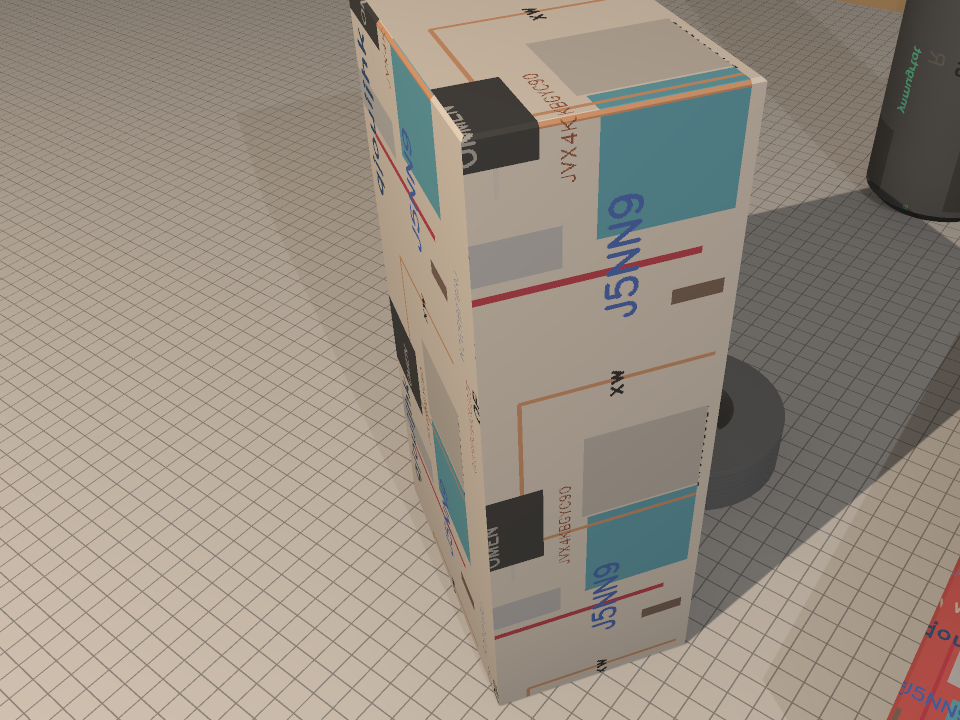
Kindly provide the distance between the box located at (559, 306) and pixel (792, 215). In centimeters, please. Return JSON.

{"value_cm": 32.1}

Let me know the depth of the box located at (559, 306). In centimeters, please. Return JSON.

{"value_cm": 19.8}

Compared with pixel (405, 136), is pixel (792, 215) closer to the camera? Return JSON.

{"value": false}

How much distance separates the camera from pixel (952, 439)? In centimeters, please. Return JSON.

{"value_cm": 35.7}

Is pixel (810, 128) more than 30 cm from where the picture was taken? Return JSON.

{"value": true}

